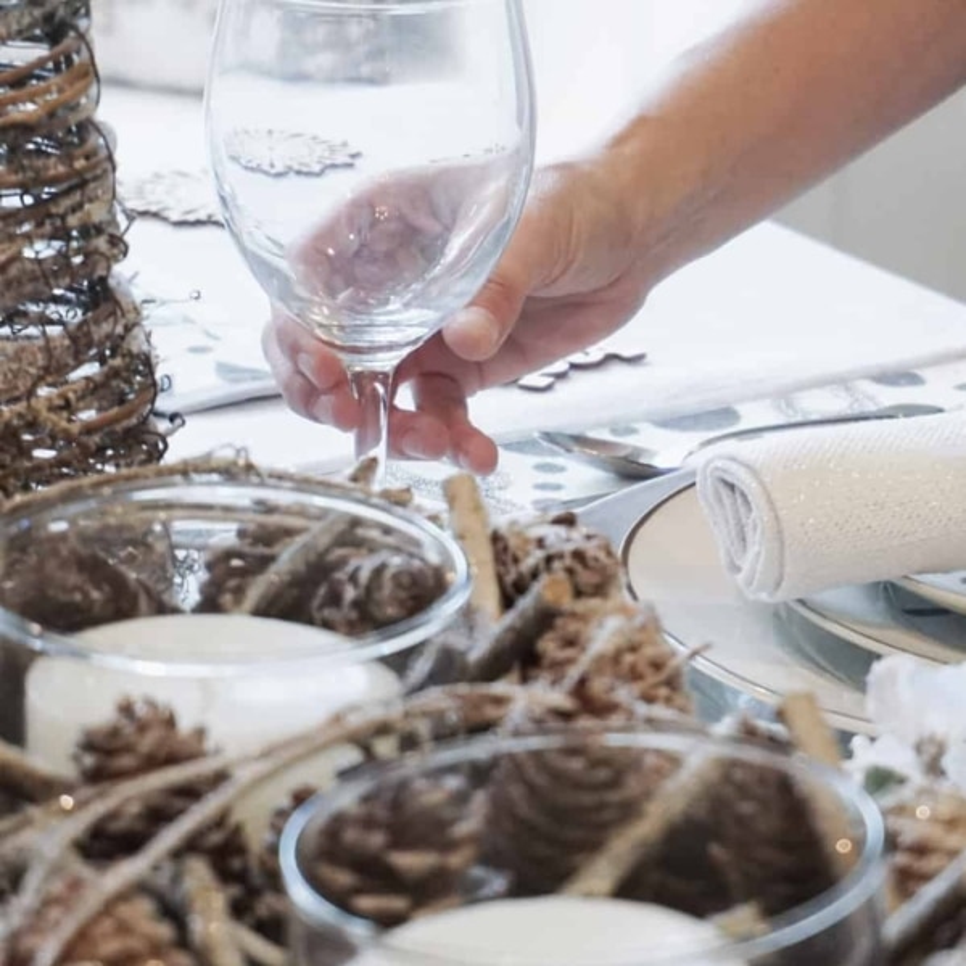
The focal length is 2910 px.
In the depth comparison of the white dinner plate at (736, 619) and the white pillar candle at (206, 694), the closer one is the white pillar candle.
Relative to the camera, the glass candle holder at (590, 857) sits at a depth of 509 mm.
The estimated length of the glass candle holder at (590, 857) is 103 mm.
